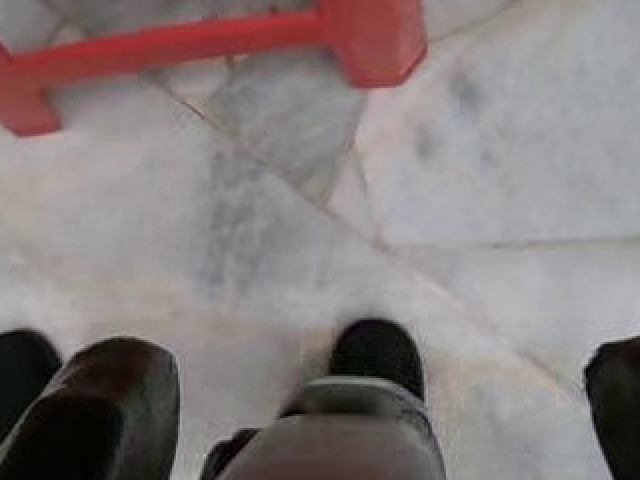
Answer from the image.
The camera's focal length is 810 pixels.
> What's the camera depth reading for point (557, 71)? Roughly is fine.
About 25 inches.
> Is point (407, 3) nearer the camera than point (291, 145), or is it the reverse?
Point (407, 3).
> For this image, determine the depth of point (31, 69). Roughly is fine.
About 20 inches.
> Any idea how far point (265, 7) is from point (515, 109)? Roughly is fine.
About 8 inches.
